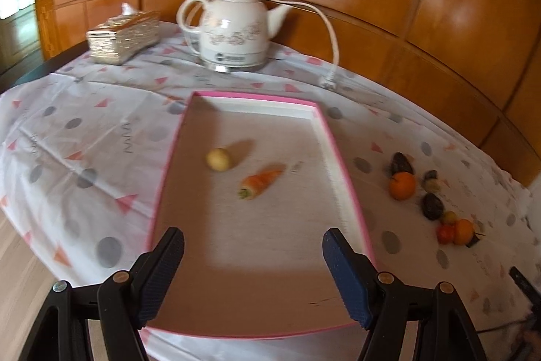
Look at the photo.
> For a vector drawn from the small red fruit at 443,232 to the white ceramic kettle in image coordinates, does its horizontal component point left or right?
left
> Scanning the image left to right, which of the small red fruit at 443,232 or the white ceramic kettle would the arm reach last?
the small red fruit
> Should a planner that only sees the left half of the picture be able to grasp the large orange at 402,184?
no
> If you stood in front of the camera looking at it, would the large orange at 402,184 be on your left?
yes
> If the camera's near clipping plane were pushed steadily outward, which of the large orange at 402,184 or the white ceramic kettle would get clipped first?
the large orange
